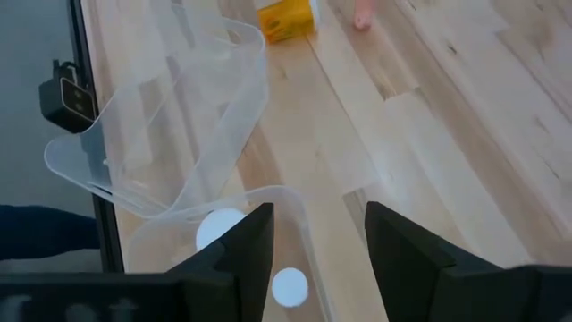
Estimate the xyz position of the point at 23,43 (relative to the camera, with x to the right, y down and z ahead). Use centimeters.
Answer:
(-132.0, -58.7, 142.2)

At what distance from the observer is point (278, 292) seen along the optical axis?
8.42 inches

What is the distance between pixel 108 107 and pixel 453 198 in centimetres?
41.1

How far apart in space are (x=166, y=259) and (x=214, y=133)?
144 mm

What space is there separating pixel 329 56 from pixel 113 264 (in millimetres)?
333

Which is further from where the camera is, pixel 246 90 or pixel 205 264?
pixel 246 90

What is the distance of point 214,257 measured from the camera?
66 mm

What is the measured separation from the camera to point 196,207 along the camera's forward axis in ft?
1.013

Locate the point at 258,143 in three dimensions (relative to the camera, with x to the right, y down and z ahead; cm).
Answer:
(-3.6, -2.1, 32.7)

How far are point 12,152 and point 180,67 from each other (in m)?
1.380

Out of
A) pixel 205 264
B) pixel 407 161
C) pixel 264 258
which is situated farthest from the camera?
pixel 407 161

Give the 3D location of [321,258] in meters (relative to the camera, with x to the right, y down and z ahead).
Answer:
(0.029, 0.093, 0.281)

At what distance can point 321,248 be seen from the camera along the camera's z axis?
284mm

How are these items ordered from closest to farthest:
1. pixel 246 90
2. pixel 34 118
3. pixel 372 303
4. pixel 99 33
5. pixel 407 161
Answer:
1. pixel 372 303
2. pixel 407 161
3. pixel 246 90
4. pixel 99 33
5. pixel 34 118

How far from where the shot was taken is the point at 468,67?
1.084ft

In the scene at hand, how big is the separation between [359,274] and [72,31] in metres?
0.497

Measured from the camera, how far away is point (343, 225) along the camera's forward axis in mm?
289

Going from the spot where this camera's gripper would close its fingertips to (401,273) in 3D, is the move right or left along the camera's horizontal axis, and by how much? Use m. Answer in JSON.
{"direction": "right", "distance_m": 0.018}

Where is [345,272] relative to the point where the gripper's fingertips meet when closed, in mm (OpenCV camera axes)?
(41, 85, 165)

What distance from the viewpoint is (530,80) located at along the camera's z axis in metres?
0.317

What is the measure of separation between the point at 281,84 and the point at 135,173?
19.8 centimetres

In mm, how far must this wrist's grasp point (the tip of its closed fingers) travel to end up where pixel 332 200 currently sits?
192

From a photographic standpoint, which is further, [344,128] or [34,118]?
[34,118]

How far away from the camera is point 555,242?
0.867ft

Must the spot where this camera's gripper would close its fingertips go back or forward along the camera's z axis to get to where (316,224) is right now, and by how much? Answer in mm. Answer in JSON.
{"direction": "forward", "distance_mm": 182}

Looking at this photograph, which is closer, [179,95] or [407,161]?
[407,161]

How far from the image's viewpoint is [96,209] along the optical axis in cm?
31.3
